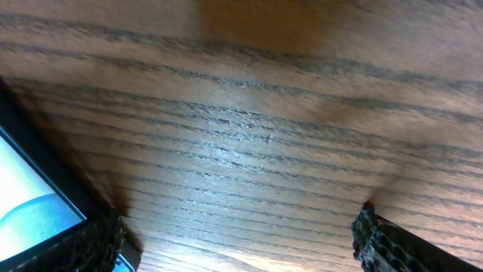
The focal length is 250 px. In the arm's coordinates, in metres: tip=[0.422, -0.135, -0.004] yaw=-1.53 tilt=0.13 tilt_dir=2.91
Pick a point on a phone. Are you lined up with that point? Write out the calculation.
Phone: at (47, 204)
Spot straight below the gripper: (240, 217)
Gap right in the image: about -0.066 m
Gap up in the image: about 0.014 m
Image right, in the arm's axes = (cos(yaw), sin(yaw)) = (cos(-1.53), sin(-1.53)) = (0.041, -0.999)
Image up, in the arm's axes = (-sin(yaw), cos(yaw)) = (0.999, 0.041)
Move = gap right * image right + gap up * image up = -0.066 * (0.041, -0.999) + 0.014 * (0.999, 0.041) = (0.011, 0.067) m
New position = tip + move = (0.422, -0.135) + (0.011, 0.067) = (0.433, -0.068) m
Distance to move = sqrt(0.011^2 + 0.067^2) = 0.068 m
Lined up (within 0.02 m)? 0.068 >= 0.02, so no
